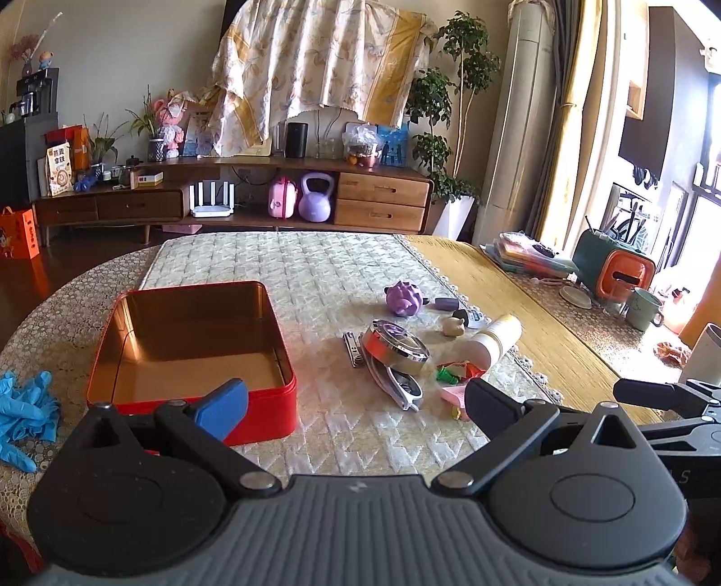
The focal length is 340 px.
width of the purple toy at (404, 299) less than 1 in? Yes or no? no
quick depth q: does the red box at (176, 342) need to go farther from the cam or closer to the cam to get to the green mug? farther
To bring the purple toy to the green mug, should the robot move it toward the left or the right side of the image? right
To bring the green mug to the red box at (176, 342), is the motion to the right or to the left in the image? left
